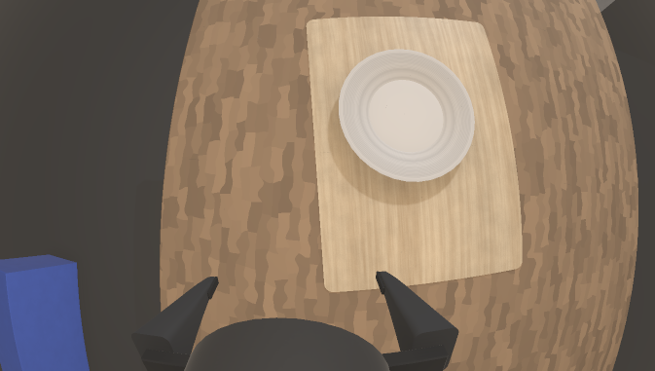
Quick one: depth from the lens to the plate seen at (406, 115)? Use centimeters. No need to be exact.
Its depth is about 30 centimeters.
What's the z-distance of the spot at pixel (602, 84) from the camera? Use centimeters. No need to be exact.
Close to 31 centimeters.
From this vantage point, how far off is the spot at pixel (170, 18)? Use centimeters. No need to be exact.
Depth: 127 centimeters.
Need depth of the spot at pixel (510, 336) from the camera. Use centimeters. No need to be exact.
Somewhere near 28 centimeters.
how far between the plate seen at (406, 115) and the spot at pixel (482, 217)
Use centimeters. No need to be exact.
They're about 14 centimeters apart.
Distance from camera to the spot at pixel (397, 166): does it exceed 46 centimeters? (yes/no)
no
